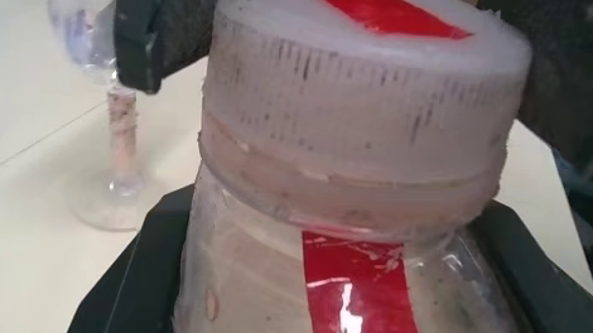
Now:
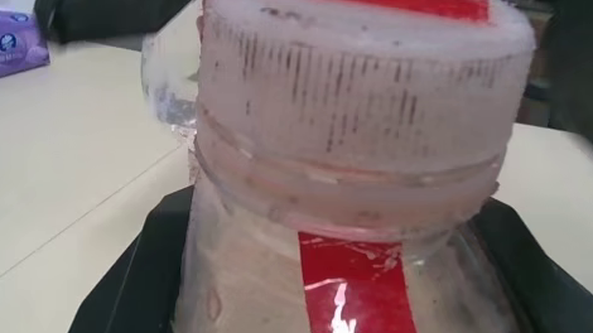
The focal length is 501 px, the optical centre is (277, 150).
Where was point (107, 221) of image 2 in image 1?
[28, 169]
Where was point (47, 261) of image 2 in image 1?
out of view
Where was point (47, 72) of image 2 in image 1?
out of view
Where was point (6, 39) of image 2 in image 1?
out of view
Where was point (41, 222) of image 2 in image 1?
out of view
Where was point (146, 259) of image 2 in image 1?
on the gripper
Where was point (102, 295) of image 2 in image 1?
on the gripper
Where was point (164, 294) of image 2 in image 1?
on the gripper
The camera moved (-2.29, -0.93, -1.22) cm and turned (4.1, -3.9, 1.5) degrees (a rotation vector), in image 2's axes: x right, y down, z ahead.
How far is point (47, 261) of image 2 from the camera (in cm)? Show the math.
In image 1: out of view, so can't triangulate
Depth ≈ 31.2 cm
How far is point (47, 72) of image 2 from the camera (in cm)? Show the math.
In image 1: out of view, so can't triangulate
Depth ≈ 61.9 cm
